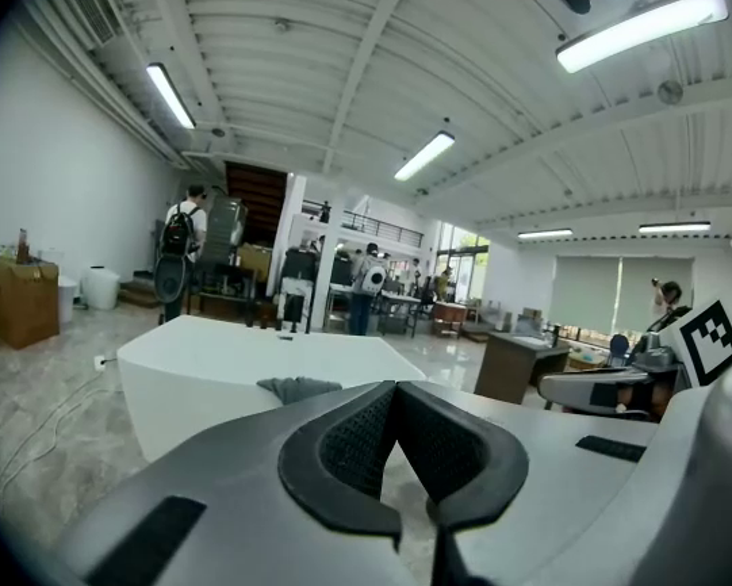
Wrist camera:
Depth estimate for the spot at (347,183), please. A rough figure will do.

Roughly 3.5 m from the viewpoint.

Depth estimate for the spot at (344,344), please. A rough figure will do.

Roughly 1.4 m from the viewpoint.

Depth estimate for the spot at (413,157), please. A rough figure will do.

Roughly 2.1 m from the viewpoint.

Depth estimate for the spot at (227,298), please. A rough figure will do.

Roughly 2.9 m from the viewpoint.

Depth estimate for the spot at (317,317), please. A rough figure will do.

Roughly 3.6 m from the viewpoint.

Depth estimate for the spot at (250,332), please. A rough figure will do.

Roughly 1.3 m from the viewpoint.

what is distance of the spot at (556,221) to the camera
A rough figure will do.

2.6 m.

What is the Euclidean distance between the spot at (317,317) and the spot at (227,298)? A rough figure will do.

Looks like 1.5 m.

